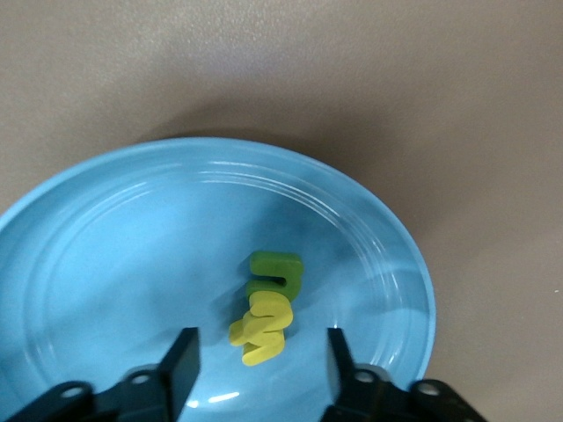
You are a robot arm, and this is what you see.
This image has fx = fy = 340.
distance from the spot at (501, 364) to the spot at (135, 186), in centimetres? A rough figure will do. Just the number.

23

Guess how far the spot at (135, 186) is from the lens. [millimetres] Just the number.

132

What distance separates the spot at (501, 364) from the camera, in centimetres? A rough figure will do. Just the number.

21

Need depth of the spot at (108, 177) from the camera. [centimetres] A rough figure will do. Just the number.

12

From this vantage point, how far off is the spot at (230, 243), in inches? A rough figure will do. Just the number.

6

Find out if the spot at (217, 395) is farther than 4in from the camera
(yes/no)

yes

